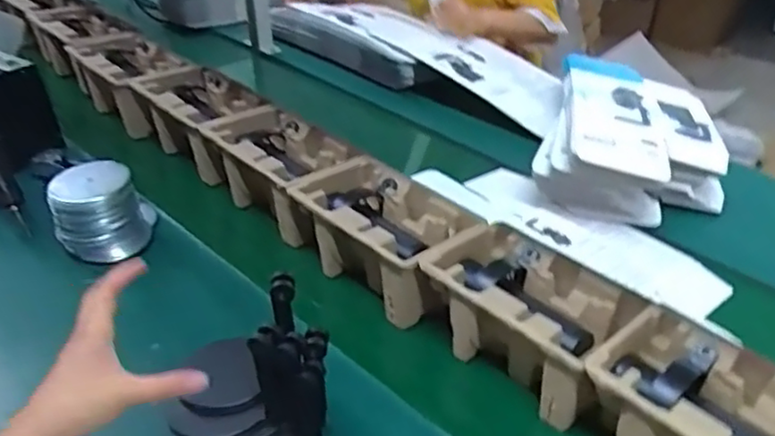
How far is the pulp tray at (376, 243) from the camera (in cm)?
83.2
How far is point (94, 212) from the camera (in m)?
0.795
